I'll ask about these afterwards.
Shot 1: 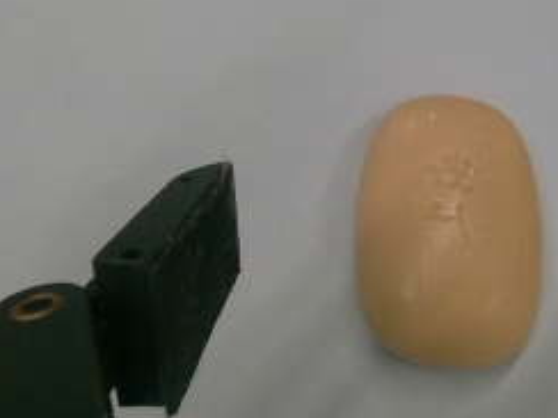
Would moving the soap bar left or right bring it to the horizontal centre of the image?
left
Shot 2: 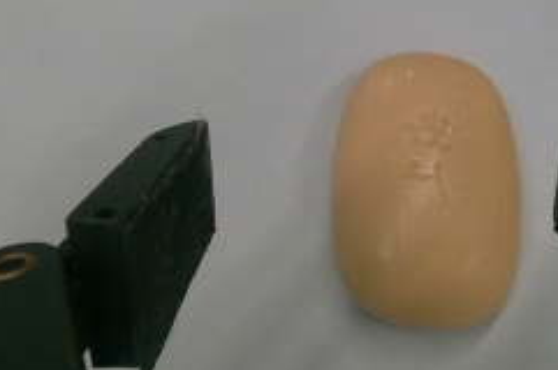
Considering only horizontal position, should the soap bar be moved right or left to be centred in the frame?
left
